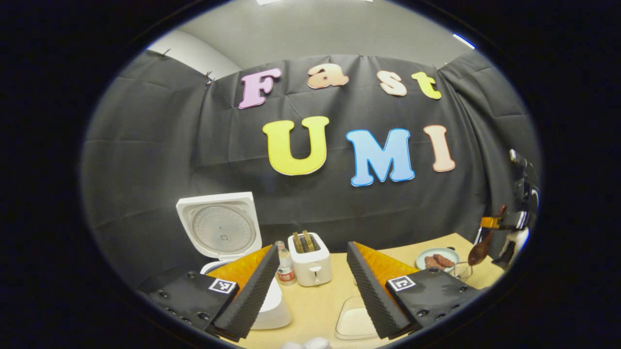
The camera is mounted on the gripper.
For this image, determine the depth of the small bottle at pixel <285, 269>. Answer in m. 0.473 m.
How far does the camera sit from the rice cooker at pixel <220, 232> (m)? 0.414 m.
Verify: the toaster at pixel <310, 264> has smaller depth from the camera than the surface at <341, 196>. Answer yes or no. Yes.
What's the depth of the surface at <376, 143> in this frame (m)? 0.751 m.
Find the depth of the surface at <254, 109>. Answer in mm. 829 mm.
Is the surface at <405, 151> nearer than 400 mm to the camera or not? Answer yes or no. No.
